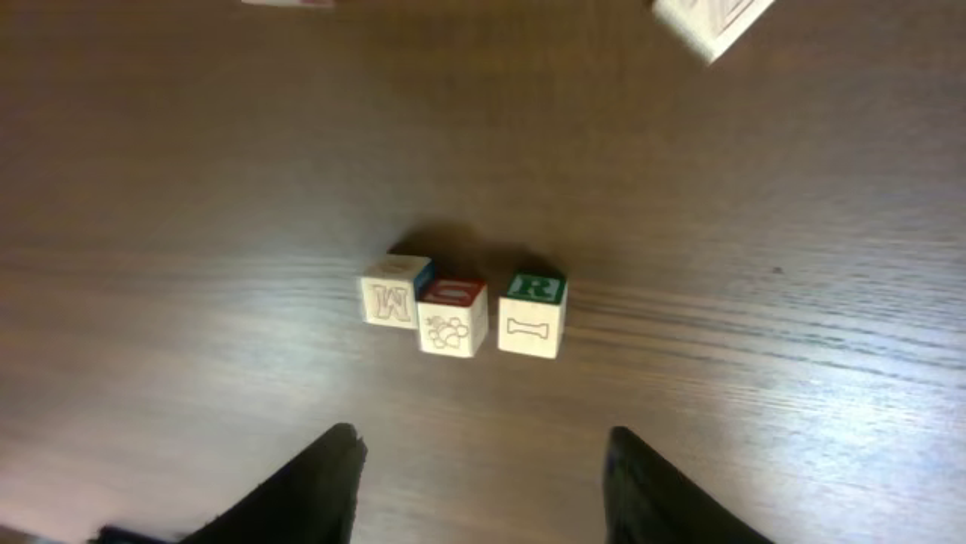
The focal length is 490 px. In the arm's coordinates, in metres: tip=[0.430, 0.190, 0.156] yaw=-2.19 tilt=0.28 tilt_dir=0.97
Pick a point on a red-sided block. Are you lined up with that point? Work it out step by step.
Red-sided block: at (447, 292)
Where the gripper would land: (573, 206)
Offset right in the picture ≈ -0.060 m
Offset up in the picture ≈ -0.047 m
Picture right, in the arm's axes = (cos(yaw), sin(yaw)) = (cos(-2.19), sin(-2.19)) = (-0.580, -0.814)
Picture up, in the arm's axes = (-sin(yaw), cos(yaw)) = (0.814, -0.580)
Move = offset right × picture right + offset up × picture up = -0.060 × (-0.580, -0.814) + (-0.047) × (0.814, -0.580) = (-0.003, 0.076) m
Target = tip + move = (0.430, 0.190) + (-0.003, 0.076) = (0.427, 0.266) m
Distance to move = √((-0.003)² + 0.076²) = 0.076 m
Lined up (within 0.02 m)? 0.076 ≥ 0.02, so no
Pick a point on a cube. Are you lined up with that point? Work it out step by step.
Cube: at (535, 299)
Where the gripper would land: (573, 206)
Offset right in the picture ≈ -0.012 m
Offset up in the picture ≈ -0.039 m
Picture right, in the arm's axes = (cos(yaw), sin(yaw)) = (cos(-2.19), sin(-2.19)) = (-0.580, -0.814)
Picture up, in the arm's axes = (-sin(yaw), cos(yaw)) = (0.814, -0.580)
Move = offset right × picture right + offset up × picture up = -0.012 × (-0.580, -0.814) + (-0.039) × (0.814, -0.580) = (-0.025, 0.032) m
Target = tip + move = (0.430, 0.190) + (-0.025, 0.032) = (0.405, 0.222) m
Distance to move = √((-0.025)² + 0.032²) = 0.041 m
Lined up (within 0.02 m)? 0.041 ≥ 0.02, so no
